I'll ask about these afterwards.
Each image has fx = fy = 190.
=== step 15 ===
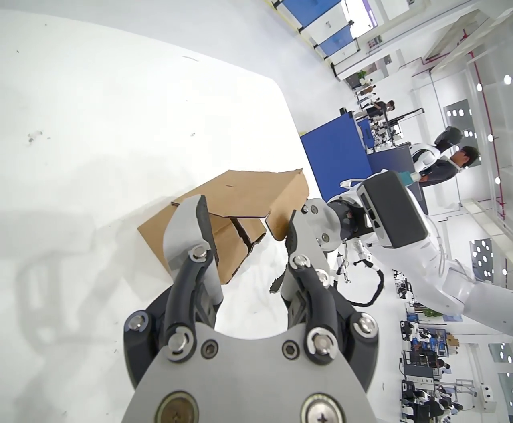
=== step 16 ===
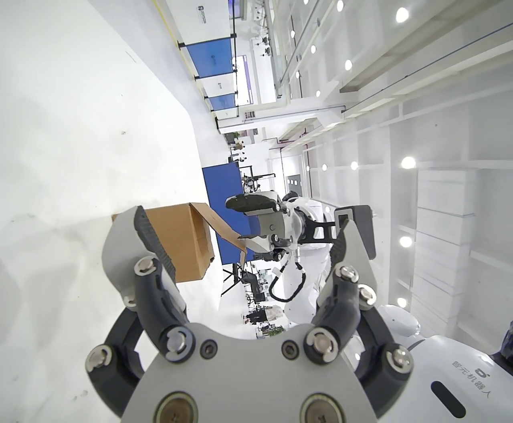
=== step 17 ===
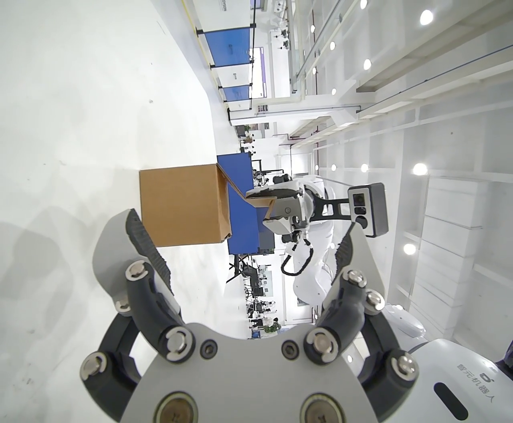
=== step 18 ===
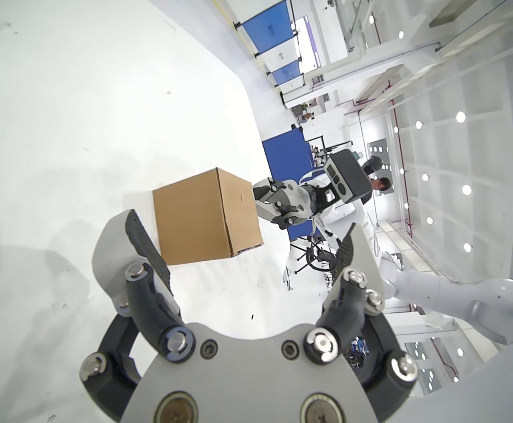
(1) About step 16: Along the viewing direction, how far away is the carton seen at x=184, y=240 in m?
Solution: 0.2m
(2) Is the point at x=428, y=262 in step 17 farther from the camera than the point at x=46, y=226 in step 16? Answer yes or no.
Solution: yes
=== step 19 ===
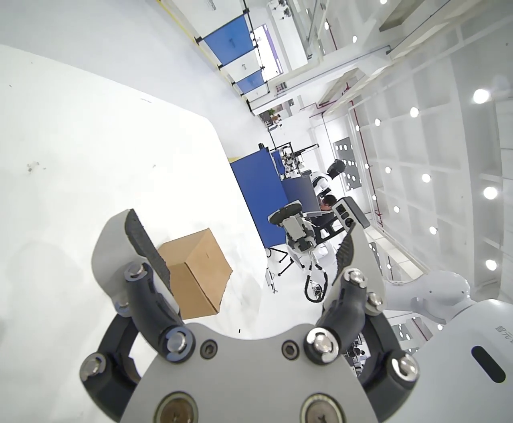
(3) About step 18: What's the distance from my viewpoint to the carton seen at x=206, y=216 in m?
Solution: 0.2m
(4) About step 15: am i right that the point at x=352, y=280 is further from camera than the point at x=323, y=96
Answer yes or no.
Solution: no
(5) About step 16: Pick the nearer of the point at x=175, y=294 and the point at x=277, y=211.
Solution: the point at x=175, y=294
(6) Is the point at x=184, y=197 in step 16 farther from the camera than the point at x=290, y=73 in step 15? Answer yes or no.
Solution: no
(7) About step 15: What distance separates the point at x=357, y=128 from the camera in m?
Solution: 0.9m
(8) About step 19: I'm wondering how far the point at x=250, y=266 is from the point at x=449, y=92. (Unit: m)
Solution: 5.9m
